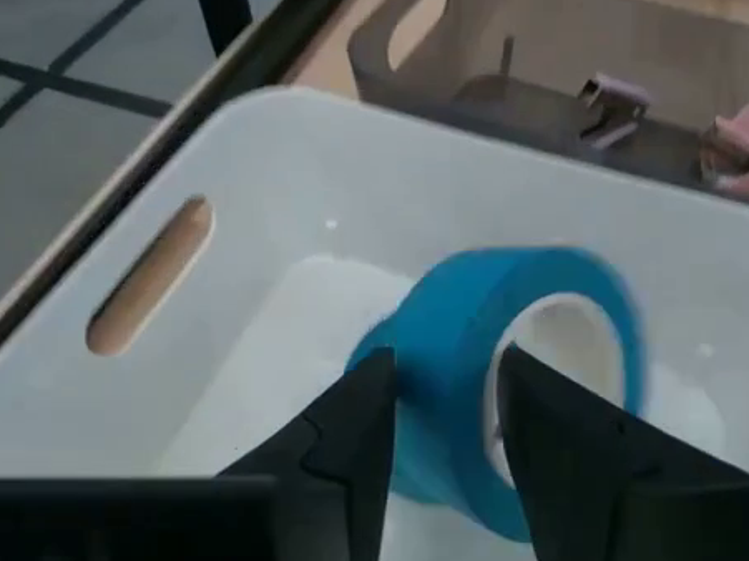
How far would the fingers have to move in a straight line to touch the blue tape roll near (445, 304)? Use m.
0.015 meters.
